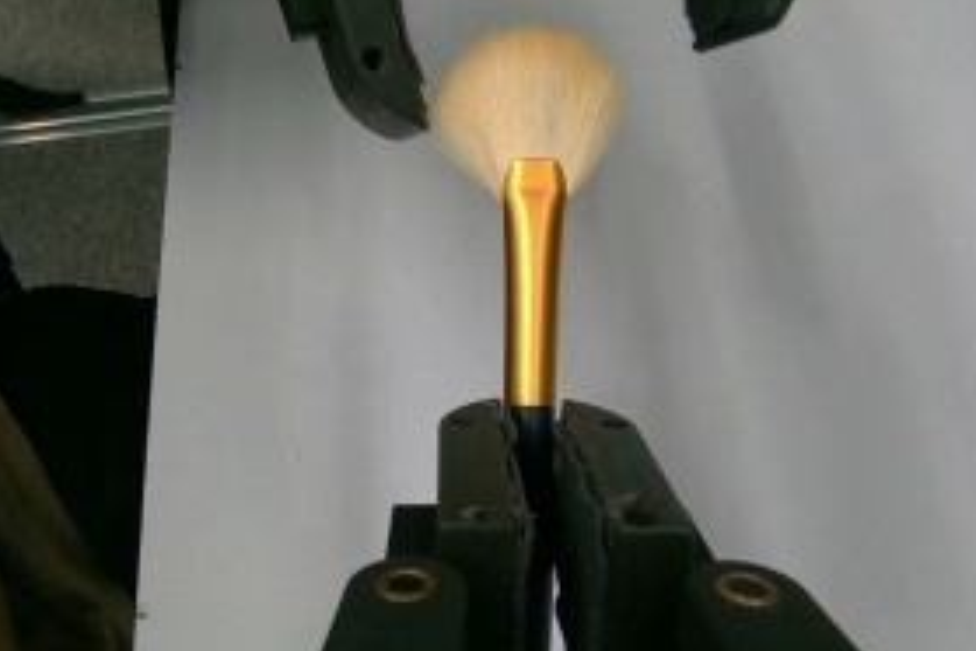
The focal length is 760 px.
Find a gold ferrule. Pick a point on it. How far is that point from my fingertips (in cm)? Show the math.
Where the fingertips would meet: pixel (514, 450), depth ≈ 11.2 cm
Gold ferrule: pixel (533, 190), depth ≈ 8.8 cm
Forward = object depth - fingertip depth = 8.8 - 11.2 = -2.4 cm
Right of the fingertips ≈ 0.0 cm
Down from the fingertips ≈ -3.2 cm
Straight-line distance = √(forward² + right² + down²) = √((-2.4)² + 0.0² + (-3.2)²) = 4.0 cm
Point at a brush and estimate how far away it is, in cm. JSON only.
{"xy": [522, 113], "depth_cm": 9.0}
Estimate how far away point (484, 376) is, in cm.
22.1
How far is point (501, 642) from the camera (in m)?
0.07
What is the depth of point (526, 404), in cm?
8.9
